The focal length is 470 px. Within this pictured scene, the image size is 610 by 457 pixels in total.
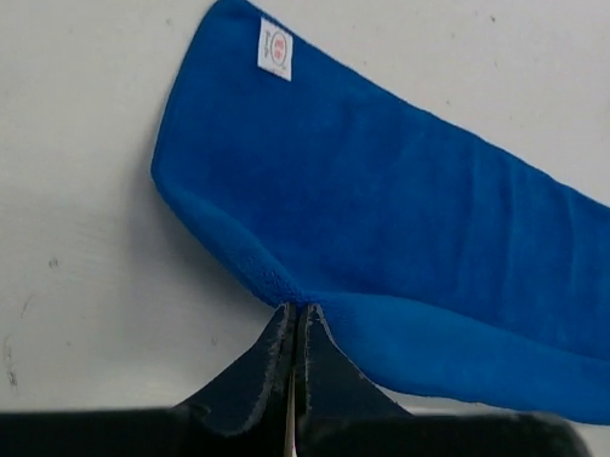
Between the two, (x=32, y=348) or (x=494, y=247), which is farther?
(x=494, y=247)

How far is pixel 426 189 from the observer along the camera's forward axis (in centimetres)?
36.9

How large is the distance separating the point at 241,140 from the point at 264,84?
0.043m

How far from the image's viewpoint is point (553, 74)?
19.47 inches

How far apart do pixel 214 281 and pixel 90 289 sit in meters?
0.065

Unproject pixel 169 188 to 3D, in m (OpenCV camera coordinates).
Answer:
(-0.074, -0.022, 0.260)

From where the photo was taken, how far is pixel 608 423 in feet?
1.397

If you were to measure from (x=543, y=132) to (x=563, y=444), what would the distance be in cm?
50.5

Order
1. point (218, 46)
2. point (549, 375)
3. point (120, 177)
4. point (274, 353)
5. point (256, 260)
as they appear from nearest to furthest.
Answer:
point (274, 353) < point (256, 260) < point (120, 177) < point (218, 46) < point (549, 375)

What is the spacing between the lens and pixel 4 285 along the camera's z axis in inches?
8.93

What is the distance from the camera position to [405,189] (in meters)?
0.358

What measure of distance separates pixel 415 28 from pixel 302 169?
0.587 ft

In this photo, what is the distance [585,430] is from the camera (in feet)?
1.430

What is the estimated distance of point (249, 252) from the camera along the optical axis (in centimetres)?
22.9

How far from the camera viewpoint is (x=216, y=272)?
10.96 inches

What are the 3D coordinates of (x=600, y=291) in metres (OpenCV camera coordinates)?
(0.311, 0.066, 0.479)

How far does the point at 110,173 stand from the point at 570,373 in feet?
1.321

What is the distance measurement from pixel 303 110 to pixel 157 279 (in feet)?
0.480

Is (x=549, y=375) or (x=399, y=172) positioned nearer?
(x=399, y=172)

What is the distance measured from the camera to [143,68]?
0.900 ft

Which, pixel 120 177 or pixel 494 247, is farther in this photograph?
pixel 494 247

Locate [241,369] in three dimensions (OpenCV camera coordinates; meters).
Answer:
(-0.012, 0.027, 0.092)

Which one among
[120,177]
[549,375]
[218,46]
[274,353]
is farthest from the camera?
[549,375]
